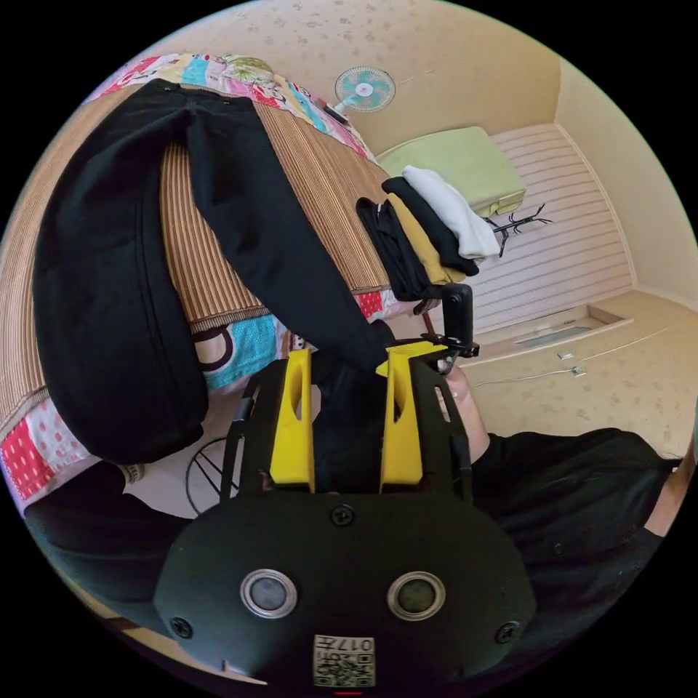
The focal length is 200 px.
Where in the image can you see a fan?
(365, 89)

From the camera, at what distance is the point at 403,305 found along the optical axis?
2.591ft

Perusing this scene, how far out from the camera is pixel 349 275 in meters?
0.523

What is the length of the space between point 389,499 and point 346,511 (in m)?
0.013

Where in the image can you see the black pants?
[240,211]

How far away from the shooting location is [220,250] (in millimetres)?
252

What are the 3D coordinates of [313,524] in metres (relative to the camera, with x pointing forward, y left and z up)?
(0.043, 0.011, -0.045)

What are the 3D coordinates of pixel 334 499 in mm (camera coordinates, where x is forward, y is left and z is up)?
(49, 6, -41)

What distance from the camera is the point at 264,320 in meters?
0.320

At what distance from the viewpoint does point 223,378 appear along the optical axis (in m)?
0.271

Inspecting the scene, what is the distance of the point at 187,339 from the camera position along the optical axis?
0.658 feet

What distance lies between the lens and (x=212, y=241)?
0.794ft

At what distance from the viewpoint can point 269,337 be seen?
0.329 meters
